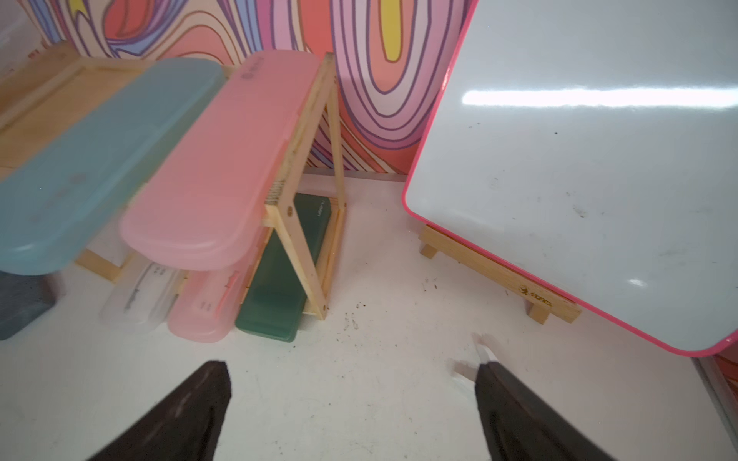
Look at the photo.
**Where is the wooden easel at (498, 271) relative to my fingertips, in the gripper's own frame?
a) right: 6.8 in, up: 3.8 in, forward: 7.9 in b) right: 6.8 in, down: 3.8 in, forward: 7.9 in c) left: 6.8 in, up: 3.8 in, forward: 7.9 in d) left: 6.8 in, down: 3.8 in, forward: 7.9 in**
b

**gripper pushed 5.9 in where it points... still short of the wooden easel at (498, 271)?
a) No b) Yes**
b

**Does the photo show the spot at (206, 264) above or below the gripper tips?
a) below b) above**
b

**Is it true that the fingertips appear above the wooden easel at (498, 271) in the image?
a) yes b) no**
b

